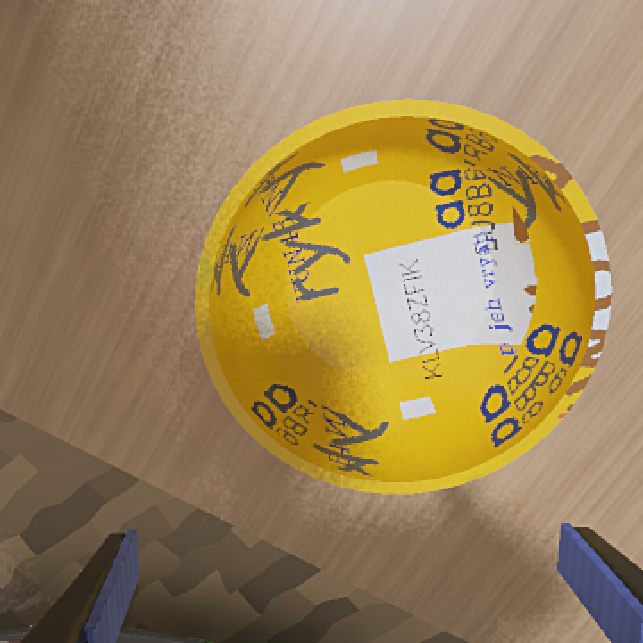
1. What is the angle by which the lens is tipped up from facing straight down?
approx. 18 degrees
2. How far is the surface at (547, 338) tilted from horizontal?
approx. 61 degrees
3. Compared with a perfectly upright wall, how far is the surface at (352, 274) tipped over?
approx. 90 degrees
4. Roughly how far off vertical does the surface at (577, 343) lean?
approx. 7 degrees
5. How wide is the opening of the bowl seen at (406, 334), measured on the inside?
approx. 8 cm
